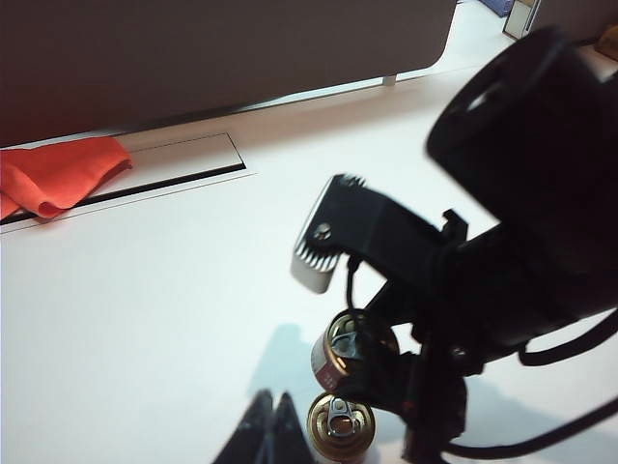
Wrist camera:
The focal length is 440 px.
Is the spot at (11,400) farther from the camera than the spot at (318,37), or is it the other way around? the spot at (318,37)
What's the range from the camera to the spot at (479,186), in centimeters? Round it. around 17 centimetres
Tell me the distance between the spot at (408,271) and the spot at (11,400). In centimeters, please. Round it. around 37 centimetres
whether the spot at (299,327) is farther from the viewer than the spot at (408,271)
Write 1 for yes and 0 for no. 1
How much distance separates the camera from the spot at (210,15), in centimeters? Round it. around 57 centimetres
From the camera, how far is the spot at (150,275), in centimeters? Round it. around 48 centimetres
